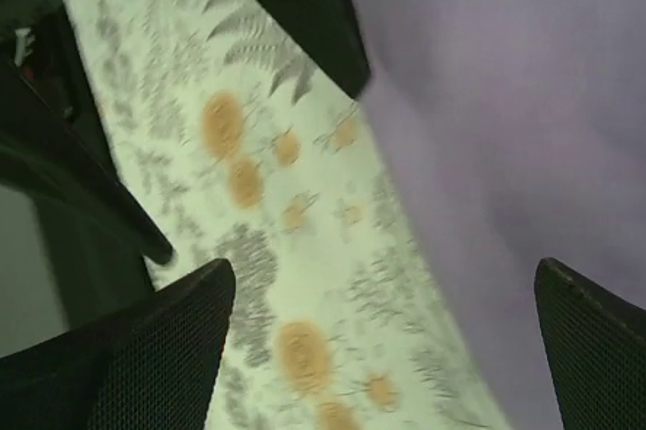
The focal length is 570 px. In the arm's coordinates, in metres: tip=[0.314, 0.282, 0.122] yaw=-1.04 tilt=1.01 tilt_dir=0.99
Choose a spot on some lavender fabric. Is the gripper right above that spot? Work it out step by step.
Lavender fabric: at (610, 28)
Spot straight below the gripper: (536, 242)
Offset right in the picture ≈ 0.029 m
Offset up in the picture ≈ 0.084 m
Picture right, in the arm's axes = (cos(yaw), sin(yaw)) = (cos(-1.04), sin(-1.04)) = (0.506, -0.862)
Picture up, in the arm's axes = (-sin(yaw), cos(yaw)) = (0.862, 0.506)
Move = offset right × picture right + offset up × picture up = 0.029 × (0.506, -0.862) + 0.084 × (0.862, 0.506) = (0.087, 0.018) m
Goal = tip + move = (0.314, 0.282) + (0.087, 0.018) = (0.401, 0.300) m
Length of the move = √(0.087² + 0.018²) = 0.089 m
Lined up (within 0.02 m)? 0.089 ≥ 0.02, so no
